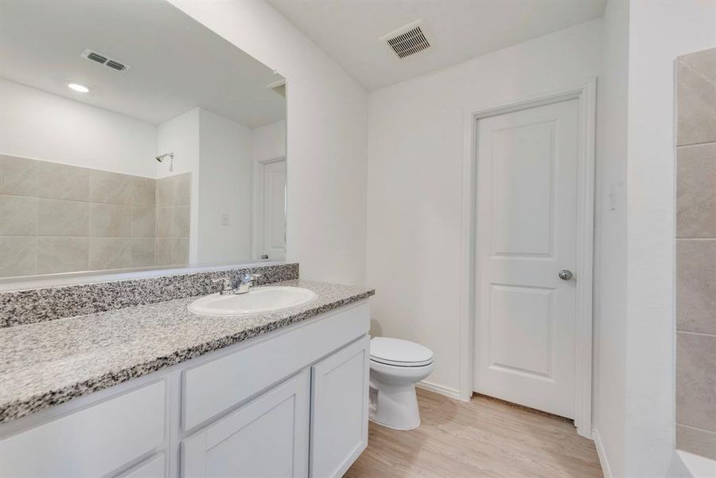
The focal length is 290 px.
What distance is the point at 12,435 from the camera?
1.49 feet

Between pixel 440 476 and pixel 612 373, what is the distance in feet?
2.94

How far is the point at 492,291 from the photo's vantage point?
6.59 feet

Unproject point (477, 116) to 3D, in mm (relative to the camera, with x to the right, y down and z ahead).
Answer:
(828, -844, 2027)

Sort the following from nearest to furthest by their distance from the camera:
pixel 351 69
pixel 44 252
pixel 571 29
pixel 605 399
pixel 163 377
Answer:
pixel 163 377 → pixel 44 252 → pixel 605 399 → pixel 571 29 → pixel 351 69

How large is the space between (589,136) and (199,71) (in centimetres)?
205

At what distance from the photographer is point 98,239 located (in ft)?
3.40

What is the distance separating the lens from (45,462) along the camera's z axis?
487 mm

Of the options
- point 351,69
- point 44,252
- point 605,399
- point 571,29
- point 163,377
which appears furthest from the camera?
point 351,69

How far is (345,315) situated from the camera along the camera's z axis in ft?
4.03

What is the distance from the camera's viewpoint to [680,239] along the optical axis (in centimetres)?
98

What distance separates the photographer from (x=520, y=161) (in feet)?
6.28

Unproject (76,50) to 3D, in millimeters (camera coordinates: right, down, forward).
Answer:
(-949, -635, 990)

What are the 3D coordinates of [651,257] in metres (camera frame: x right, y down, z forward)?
(1.02, 0.06, 1.02)

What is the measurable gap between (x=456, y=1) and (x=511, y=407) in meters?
2.42

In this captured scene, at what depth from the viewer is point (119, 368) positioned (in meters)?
0.56

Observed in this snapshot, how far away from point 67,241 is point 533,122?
2.40 m

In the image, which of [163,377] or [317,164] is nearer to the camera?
[163,377]

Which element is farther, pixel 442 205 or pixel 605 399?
pixel 442 205

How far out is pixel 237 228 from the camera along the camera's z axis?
1530 mm

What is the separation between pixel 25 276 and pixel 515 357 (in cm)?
238

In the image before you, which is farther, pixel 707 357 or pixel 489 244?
pixel 489 244

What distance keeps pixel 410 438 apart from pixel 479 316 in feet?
2.96
